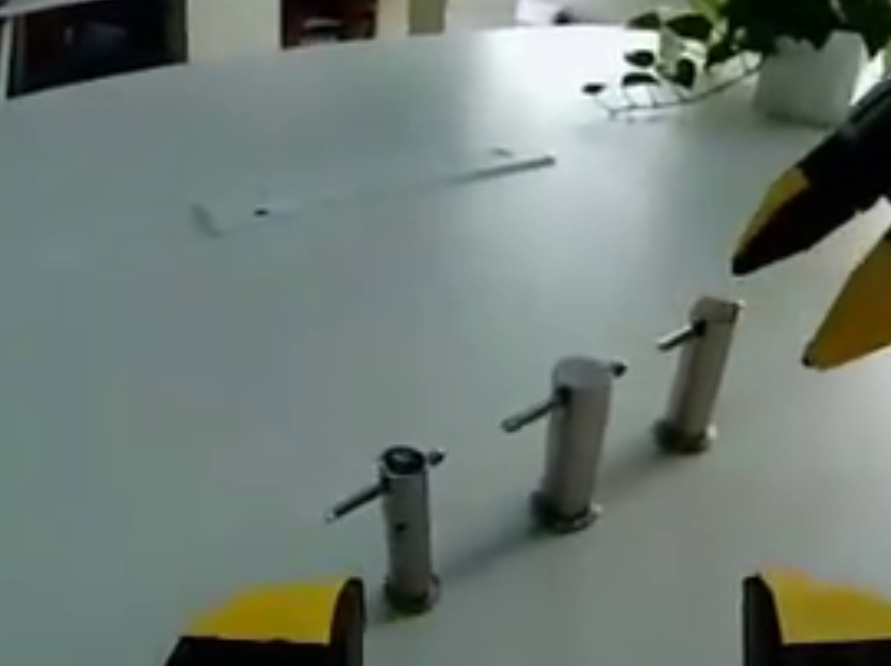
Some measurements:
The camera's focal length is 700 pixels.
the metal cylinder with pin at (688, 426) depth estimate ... 28.6 cm.
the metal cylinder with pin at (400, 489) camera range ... 17.9 cm.
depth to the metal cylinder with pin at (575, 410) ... 21.9 cm.
